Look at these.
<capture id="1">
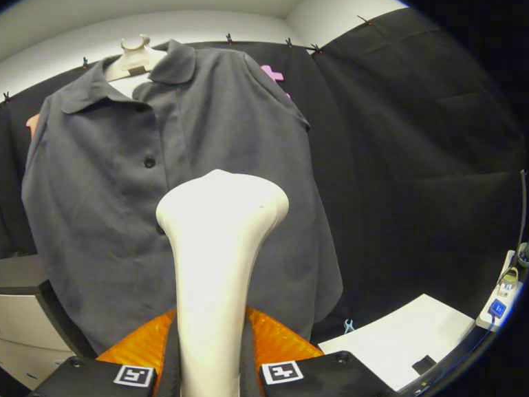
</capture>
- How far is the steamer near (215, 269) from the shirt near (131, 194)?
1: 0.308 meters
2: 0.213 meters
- 2: 0.213 meters
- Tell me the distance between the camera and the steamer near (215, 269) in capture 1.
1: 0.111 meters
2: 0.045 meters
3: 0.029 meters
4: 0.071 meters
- 1: 0.111 meters
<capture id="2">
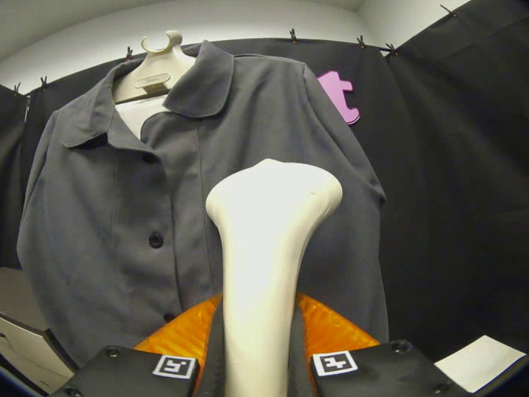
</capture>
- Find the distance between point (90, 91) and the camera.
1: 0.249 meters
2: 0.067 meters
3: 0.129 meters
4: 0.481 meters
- 1: 0.249 meters
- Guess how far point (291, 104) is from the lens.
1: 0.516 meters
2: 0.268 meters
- 2: 0.268 meters
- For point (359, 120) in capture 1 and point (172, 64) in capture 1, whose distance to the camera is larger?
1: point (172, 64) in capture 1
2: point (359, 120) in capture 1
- 2: point (359, 120) in capture 1
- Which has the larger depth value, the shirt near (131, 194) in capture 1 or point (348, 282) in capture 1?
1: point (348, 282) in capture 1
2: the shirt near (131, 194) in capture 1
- 1: point (348, 282) in capture 1
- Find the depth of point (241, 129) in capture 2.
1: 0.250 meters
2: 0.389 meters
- 1: 0.250 meters
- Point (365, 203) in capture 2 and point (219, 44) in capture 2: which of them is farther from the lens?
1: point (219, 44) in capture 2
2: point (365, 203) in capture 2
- 1: point (219, 44) in capture 2
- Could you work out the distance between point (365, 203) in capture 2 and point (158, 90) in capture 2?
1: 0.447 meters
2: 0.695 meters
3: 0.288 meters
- 3: 0.288 meters
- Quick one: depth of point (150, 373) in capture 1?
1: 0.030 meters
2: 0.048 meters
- 2: 0.048 meters
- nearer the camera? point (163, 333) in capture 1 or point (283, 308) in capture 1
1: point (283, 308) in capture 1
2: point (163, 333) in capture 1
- 2: point (163, 333) in capture 1
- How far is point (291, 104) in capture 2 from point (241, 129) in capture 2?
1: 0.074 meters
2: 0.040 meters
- 1: 0.074 meters
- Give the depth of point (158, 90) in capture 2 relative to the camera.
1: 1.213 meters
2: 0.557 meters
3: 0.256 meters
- 3: 0.256 meters
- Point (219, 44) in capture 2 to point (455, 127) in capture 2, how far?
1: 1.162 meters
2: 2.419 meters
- 1: 1.162 meters
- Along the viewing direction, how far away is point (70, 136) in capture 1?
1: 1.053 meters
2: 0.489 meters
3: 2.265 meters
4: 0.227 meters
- 4: 0.227 meters
